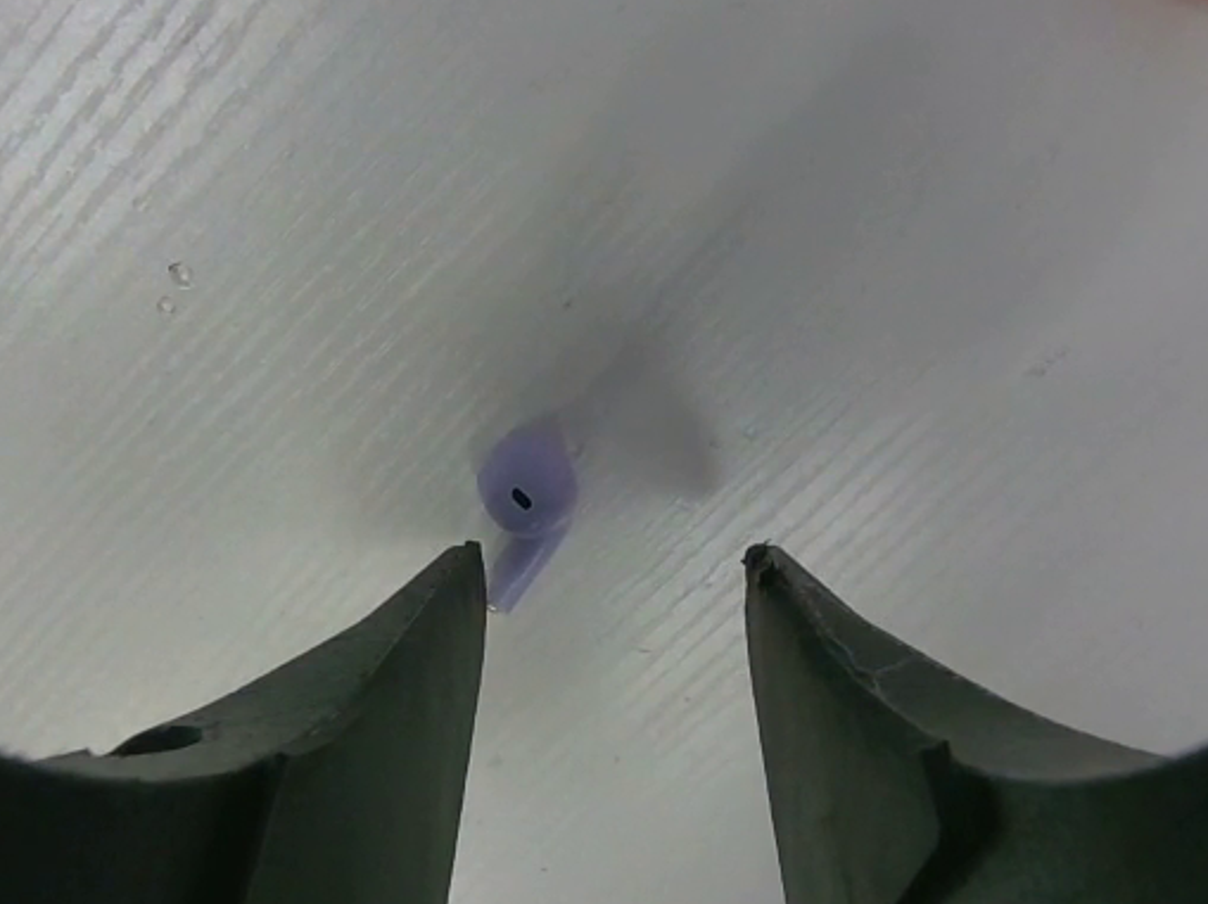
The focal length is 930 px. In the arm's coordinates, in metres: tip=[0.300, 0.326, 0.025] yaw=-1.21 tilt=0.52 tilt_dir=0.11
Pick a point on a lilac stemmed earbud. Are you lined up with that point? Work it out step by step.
Lilac stemmed earbud: pixel (528, 485)
Going straight down, the gripper lands at: (604, 528)
Offset right in the image ~ -0.013 m
Offset up in the image ~ 0.010 m
Image right, in the arm's axes = (cos(yaw), sin(yaw)) = (cos(-1.21), sin(-1.21)) = (0.353, -0.936)
Image up, in the arm's axes = (-sin(yaw), cos(yaw)) = (0.936, 0.353)
Move = offset right * image right + offset up * image up = -0.013 * (0.353, -0.936) + 0.010 * (0.936, 0.353) = (0.005, 0.016) m
New position = tip + move = (0.300, 0.326) + (0.005, 0.016) = (0.305, 0.342) m
Distance to move = sqrt(0.005**2 + 0.016**2) = 0.017 m
Lined up (within 0.02 m)? 0.017 < 0.02, so yes
